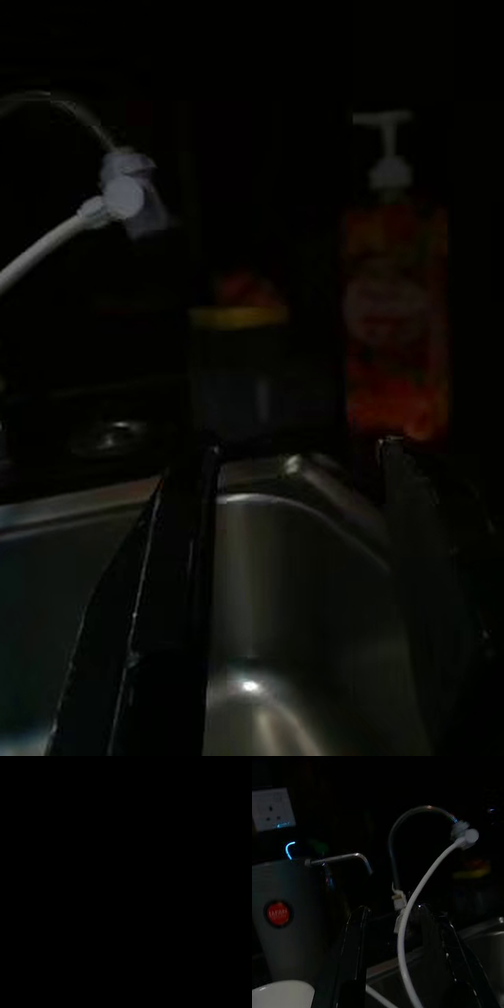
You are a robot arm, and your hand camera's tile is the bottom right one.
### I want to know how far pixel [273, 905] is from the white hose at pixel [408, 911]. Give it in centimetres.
22.6 cm

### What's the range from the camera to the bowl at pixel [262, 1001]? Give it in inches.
13.1 in

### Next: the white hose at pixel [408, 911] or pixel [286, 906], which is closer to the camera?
pixel [286, 906]

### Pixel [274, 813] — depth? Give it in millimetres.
462 mm

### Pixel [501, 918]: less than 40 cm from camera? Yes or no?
no

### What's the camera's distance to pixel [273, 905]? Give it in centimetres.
34.5 cm

